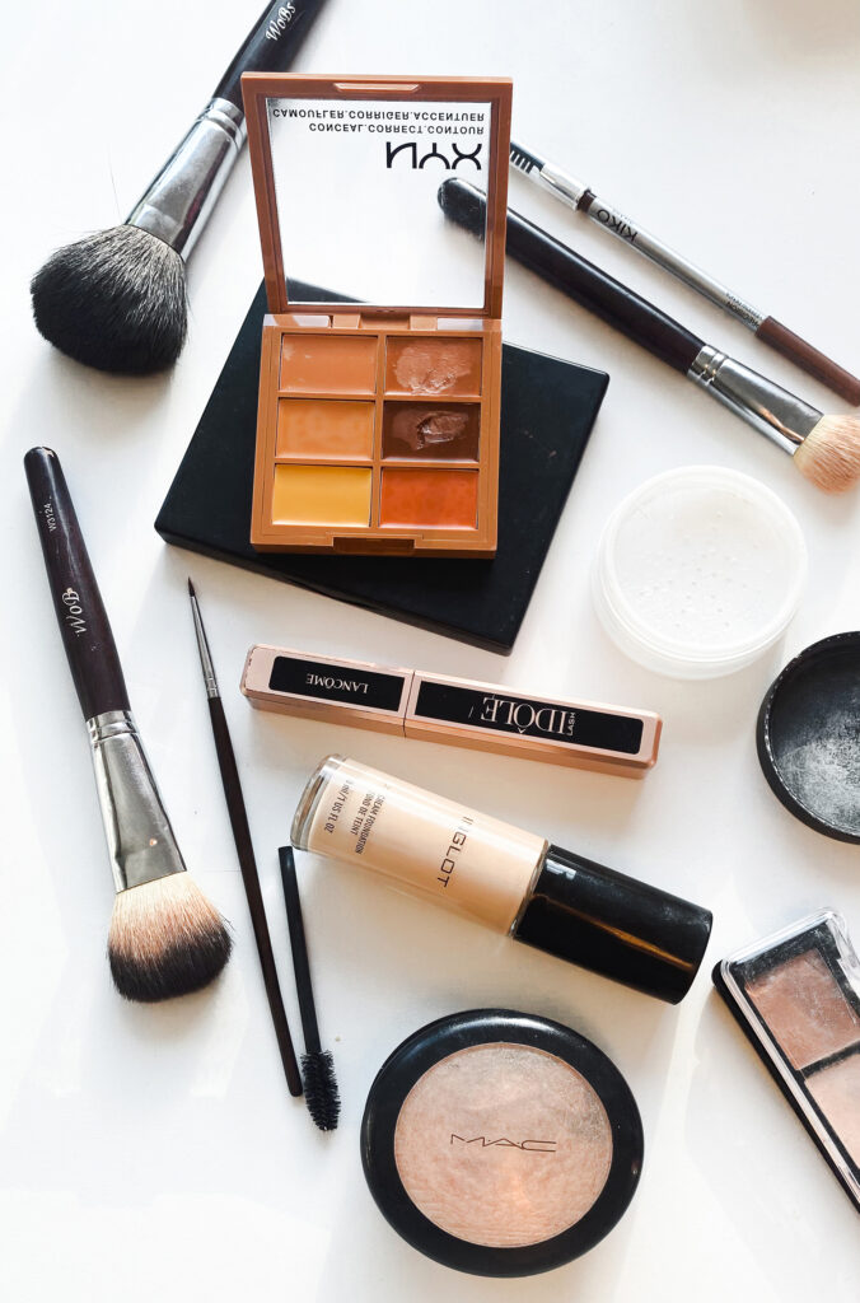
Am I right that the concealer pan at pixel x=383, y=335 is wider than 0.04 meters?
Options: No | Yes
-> Yes
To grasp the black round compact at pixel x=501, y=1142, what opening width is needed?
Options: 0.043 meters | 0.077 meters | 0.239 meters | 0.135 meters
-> 0.077 meters
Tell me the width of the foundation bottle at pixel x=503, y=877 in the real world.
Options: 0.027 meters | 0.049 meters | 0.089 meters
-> 0.027 meters
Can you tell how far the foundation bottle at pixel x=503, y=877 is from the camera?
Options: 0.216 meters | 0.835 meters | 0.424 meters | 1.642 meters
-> 0.424 meters
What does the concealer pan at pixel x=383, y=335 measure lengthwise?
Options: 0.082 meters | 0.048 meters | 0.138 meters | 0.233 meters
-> 0.138 meters
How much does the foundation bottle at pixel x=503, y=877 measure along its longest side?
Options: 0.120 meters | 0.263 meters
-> 0.120 meters
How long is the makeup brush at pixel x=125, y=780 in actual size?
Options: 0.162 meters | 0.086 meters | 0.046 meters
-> 0.162 meters
